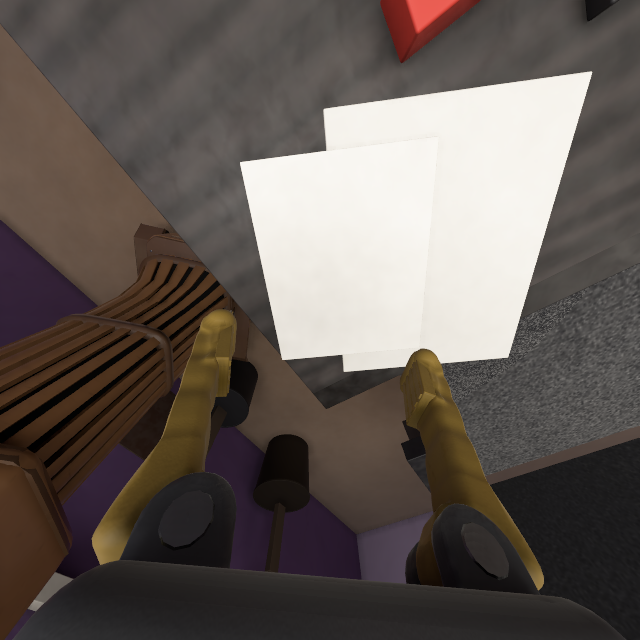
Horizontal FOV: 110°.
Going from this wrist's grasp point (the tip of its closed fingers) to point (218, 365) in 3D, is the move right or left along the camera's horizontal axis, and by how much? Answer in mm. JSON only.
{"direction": "left", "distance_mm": 43}

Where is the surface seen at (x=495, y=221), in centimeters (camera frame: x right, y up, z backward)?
(17.9, 10.0, -22.8)

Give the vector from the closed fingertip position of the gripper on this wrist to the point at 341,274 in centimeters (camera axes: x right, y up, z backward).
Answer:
(2.2, 6.8, -11.4)

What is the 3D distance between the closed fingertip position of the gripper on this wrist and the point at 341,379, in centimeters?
19.6

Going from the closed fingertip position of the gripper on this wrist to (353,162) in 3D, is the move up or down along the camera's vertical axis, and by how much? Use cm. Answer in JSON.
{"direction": "up", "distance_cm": 16.2}

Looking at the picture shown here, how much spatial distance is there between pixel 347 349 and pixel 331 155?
0.683 ft

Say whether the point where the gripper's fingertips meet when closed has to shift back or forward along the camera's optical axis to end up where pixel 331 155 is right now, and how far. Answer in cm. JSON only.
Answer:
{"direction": "forward", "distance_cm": 6.9}

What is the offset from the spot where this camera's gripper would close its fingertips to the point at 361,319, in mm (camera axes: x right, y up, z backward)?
(48, 18, -138)

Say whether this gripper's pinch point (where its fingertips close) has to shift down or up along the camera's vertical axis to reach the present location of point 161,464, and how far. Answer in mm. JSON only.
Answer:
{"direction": "down", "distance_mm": 17}

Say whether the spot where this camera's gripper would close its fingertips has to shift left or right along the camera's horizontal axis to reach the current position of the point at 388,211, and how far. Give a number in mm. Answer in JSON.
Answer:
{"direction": "right", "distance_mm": 66}

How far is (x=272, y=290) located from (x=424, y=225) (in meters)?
0.175

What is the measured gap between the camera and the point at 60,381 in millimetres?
379

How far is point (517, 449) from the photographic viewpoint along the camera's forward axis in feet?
2.342

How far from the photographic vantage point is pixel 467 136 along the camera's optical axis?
199mm

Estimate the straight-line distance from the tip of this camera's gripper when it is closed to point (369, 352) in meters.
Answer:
0.174

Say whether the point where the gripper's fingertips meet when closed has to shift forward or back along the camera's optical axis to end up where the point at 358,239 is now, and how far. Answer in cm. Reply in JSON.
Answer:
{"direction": "forward", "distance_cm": 9.9}

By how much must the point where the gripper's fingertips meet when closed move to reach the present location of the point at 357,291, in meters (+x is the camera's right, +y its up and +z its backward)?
(0.041, 0.050, -0.123)

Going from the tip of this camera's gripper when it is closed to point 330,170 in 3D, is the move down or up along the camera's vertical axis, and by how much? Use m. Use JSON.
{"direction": "up", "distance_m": 0.156}

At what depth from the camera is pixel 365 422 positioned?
4.748 feet

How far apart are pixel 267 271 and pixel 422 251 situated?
168 mm
